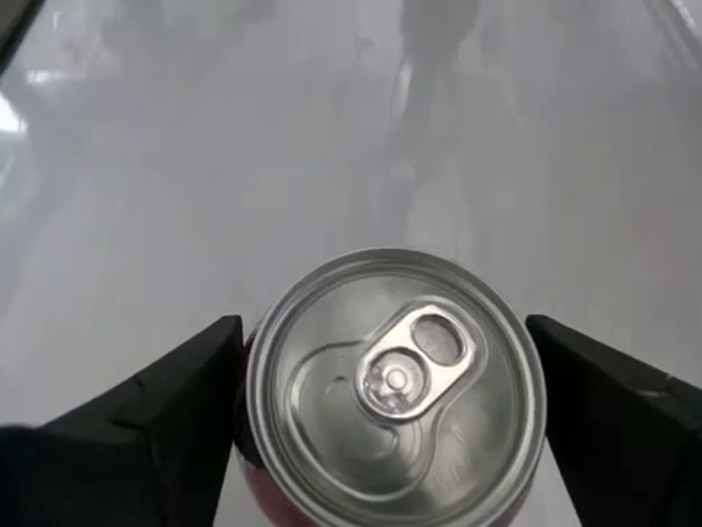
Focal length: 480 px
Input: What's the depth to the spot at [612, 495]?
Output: 0.076 m
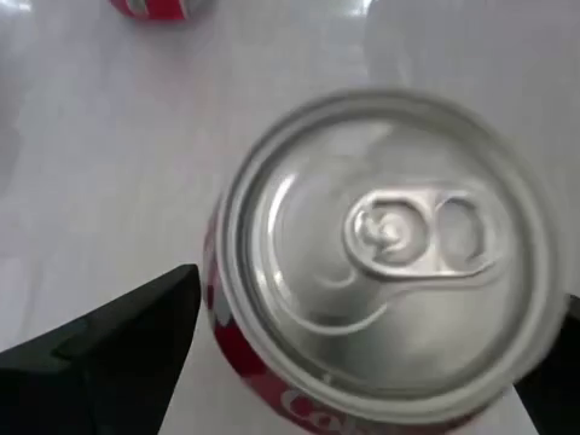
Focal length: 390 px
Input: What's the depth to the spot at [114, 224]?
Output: 0.192 m
